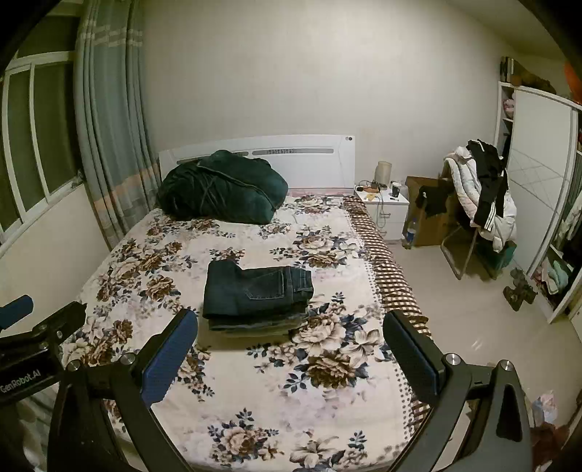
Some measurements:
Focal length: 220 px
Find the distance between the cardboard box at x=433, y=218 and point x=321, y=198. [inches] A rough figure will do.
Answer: about 41 inches
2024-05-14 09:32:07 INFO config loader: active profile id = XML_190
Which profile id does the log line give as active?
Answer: The active profile id is XML_190.
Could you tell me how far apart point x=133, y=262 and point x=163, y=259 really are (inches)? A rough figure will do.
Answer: about 8 inches
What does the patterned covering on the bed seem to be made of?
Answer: It seems to be made of fabric.
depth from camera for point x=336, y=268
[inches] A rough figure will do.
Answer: about 40 inches
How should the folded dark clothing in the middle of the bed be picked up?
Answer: From underneath, keeping the stack together
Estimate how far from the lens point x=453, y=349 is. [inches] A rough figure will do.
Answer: about 40 inches
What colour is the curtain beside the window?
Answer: Grey
